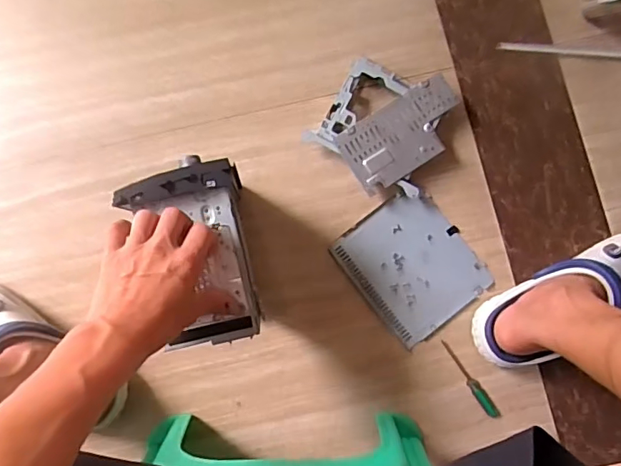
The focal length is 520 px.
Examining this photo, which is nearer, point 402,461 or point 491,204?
point 402,461

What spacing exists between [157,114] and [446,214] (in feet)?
1.374

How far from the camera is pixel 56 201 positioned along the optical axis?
69.8 cm

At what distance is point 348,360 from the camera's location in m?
0.683

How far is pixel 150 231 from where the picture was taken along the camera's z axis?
45.8 cm

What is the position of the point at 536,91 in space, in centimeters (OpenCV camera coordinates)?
(30.2, -18.9, 69.2)

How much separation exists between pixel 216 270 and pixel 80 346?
0.547ft

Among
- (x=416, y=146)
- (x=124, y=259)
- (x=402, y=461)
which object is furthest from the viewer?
(x=416, y=146)

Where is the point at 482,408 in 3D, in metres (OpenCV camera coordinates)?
(0.222, 0.226, 0.668)

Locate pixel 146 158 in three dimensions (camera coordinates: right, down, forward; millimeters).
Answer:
(-223, -101, 701)

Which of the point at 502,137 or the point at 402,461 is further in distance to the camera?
the point at 502,137

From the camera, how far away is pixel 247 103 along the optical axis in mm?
714

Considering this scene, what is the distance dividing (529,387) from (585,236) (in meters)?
0.211

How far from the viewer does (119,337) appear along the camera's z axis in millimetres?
390

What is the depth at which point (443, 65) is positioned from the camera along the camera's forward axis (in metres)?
0.701

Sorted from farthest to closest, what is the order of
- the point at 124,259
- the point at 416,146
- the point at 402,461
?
the point at 416,146
the point at 402,461
the point at 124,259

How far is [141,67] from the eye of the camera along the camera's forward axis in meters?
0.718

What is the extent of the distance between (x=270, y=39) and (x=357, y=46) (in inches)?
4.81

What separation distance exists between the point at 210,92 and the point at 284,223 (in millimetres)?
209

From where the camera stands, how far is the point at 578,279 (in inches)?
23.00

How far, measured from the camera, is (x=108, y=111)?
71.1 centimetres

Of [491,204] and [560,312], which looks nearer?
[560,312]

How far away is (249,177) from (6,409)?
439mm
